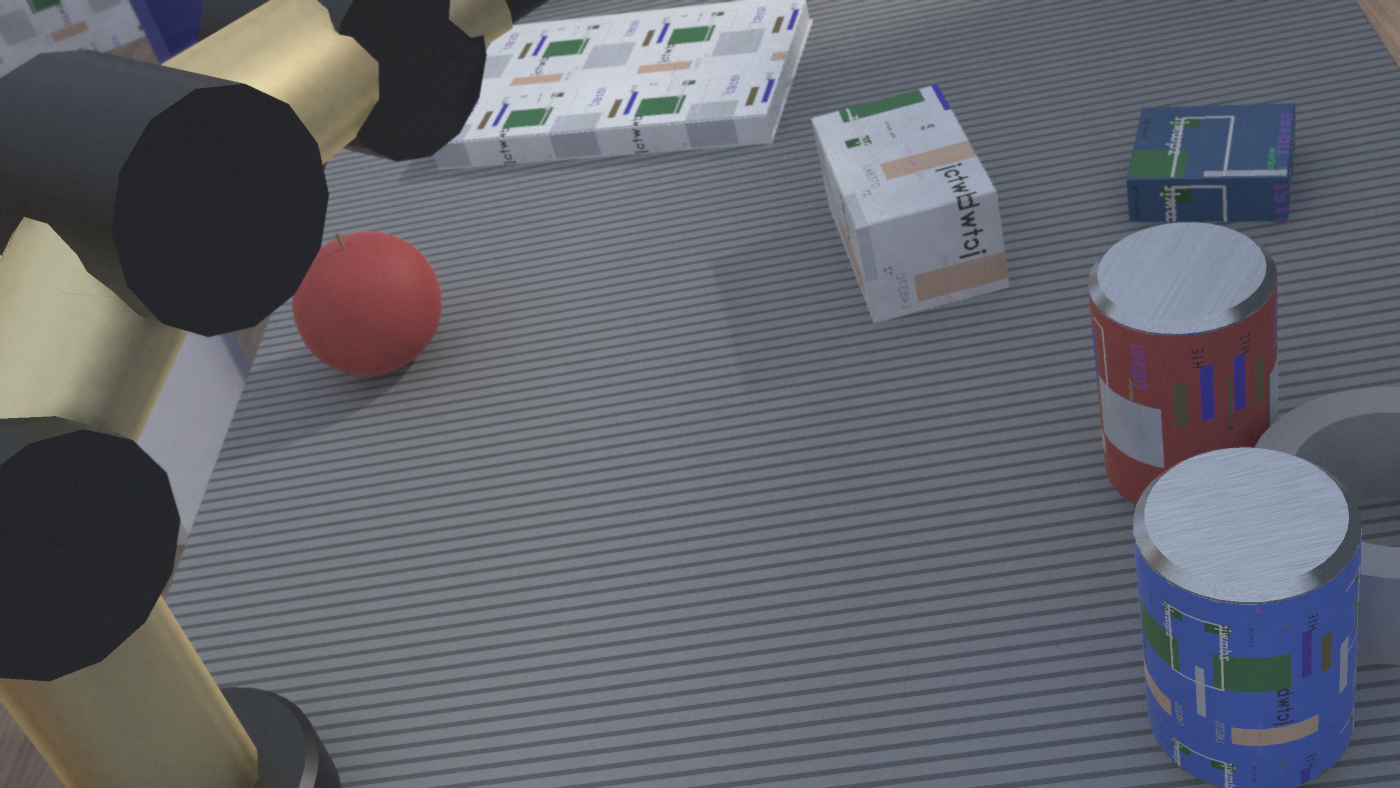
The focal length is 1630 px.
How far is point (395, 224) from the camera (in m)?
1.056
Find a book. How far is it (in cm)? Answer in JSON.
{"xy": [634, 84], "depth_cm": 108.5}
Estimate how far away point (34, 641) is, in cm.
54.3
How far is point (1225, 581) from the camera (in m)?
0.534
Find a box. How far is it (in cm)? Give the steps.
Pixel: (1212, 164)
Edges: (1130, 162), (1293, 162)
Span in pixels = 1293 - 1130 = 163 px
True span ≈ 8.2 cm
Distance = focal length × true span / span in pixels = 1630 × 8.2 / 163 = 82.0 cm
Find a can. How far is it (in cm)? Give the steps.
Pixel: (1182, 348)
Edges: (1096, 369), (1277, 352)
Span in pixels = √((1277 - 1096)² + (369 - 352)²) = 182 px
True span ≈ 7.1 cm
Distance = focal length × true span / span in pixels = 1630 × 7.1 / 182 = 63.6 cm
